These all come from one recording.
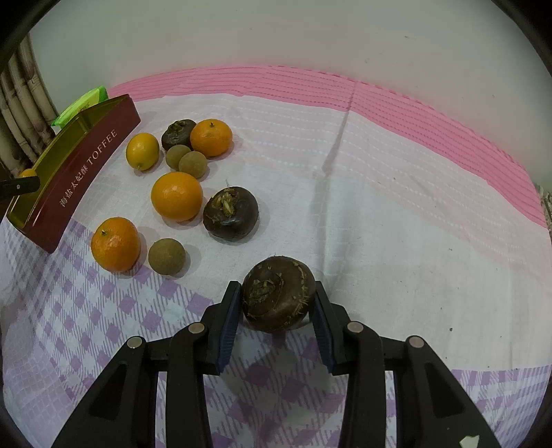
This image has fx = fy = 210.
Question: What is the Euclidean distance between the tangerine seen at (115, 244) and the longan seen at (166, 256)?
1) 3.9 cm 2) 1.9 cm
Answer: 1

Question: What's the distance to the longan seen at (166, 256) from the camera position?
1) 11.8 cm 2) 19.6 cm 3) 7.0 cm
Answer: 1

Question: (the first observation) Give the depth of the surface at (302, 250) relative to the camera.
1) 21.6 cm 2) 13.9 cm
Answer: 2

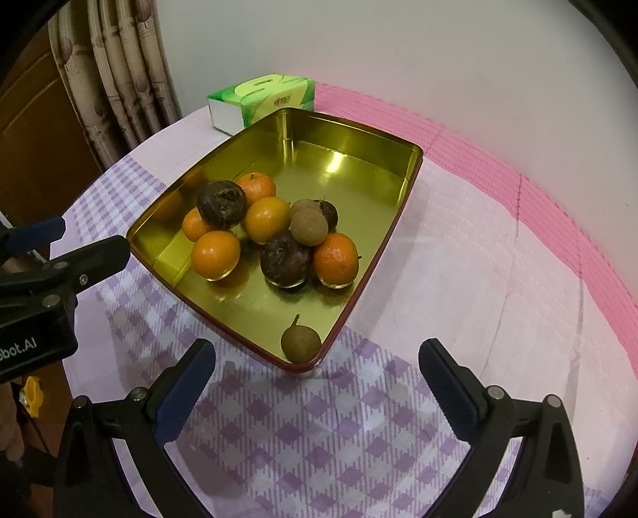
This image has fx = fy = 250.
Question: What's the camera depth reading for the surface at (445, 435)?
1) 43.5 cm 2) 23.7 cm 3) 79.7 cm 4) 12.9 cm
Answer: 4

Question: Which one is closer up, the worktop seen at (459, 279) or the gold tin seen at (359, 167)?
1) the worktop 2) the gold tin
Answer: 1

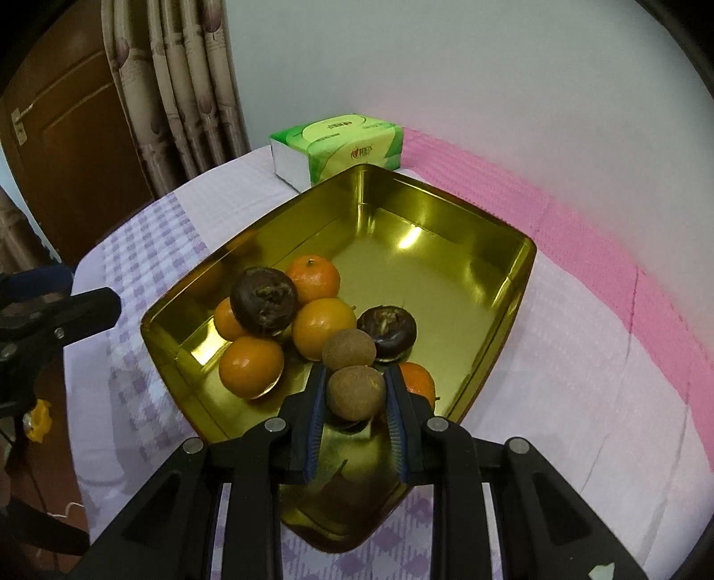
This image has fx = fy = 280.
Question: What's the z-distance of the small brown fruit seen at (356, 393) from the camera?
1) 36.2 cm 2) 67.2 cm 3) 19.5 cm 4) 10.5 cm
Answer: 4

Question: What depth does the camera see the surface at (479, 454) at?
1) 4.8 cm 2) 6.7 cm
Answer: 2

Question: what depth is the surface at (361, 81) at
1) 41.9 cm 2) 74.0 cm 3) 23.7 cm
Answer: 1

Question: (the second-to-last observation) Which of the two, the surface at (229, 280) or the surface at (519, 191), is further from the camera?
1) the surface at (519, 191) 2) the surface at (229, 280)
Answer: 1

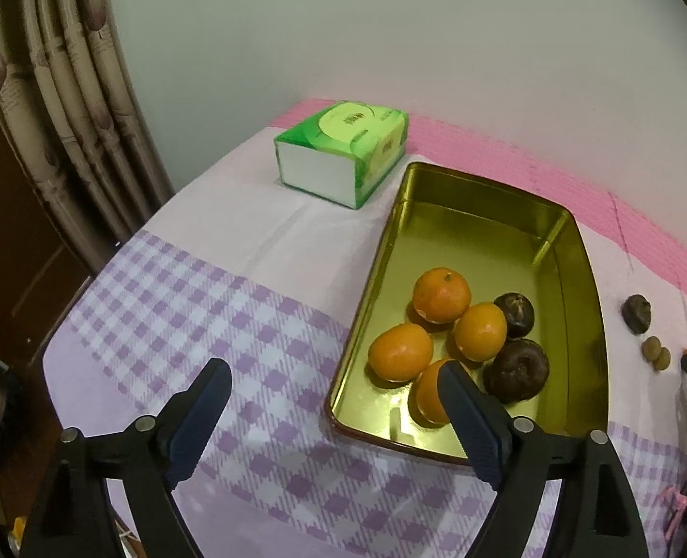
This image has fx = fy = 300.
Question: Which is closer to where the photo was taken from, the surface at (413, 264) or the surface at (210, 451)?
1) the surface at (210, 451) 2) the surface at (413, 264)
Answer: 1

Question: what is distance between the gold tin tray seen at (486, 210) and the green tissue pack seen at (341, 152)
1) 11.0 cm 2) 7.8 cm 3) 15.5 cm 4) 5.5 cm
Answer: 3

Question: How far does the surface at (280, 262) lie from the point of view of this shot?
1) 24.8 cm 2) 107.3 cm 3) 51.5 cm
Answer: 1

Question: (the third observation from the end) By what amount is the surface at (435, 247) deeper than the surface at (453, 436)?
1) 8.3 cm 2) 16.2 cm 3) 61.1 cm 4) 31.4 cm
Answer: 1

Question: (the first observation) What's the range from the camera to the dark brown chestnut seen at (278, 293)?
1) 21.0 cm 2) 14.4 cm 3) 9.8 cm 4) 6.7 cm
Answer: 3

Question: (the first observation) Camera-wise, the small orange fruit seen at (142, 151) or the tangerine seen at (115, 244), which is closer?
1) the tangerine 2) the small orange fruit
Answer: 1

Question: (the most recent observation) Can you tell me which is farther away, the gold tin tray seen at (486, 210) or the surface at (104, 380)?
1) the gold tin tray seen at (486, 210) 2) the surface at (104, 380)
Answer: 1

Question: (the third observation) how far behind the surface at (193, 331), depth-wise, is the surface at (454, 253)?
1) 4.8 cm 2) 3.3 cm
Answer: 1

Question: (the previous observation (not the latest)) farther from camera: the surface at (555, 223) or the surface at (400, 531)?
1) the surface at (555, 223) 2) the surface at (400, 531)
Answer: 1

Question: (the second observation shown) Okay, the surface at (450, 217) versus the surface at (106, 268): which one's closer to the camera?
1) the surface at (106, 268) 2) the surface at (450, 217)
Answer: 1

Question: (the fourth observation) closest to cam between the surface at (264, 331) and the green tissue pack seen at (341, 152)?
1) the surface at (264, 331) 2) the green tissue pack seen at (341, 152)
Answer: 1

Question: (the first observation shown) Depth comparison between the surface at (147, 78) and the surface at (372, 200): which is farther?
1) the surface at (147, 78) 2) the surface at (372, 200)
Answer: 1

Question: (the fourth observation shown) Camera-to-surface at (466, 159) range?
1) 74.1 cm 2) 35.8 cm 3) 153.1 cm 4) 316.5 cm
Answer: 2

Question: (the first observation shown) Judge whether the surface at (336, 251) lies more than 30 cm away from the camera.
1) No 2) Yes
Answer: 1

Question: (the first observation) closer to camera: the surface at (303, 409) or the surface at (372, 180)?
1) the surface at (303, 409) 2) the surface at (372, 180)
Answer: 1

